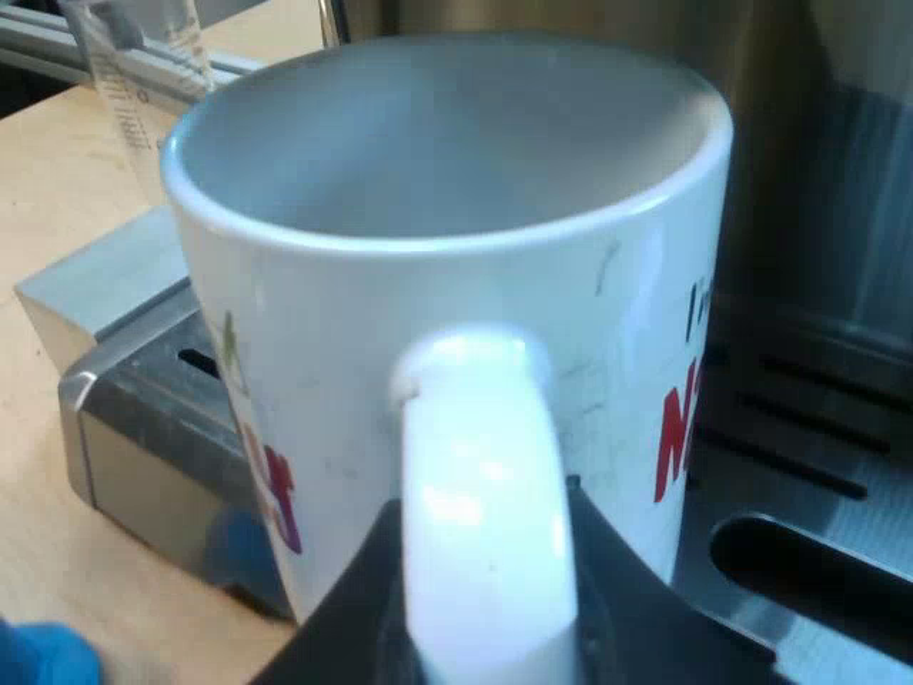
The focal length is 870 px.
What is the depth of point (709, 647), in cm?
6.8
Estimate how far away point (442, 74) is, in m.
0.154
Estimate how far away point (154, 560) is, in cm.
26.8
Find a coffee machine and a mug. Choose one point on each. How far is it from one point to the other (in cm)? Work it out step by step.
Coffee machine: pixel (796, 552), depth ≈ 18.2 cm
Mug: pixel (531, 310), depth ≈ 10.1 cm
Offset across the image ≈ 7.6 cm
Depth offset = 18.2 - 10.1 = 8.1 cm
Distance = sqrt(offset across the image^2 + depth offset^2) = sqrt(7.6^2 + 8.1^2) = 11.1 cm
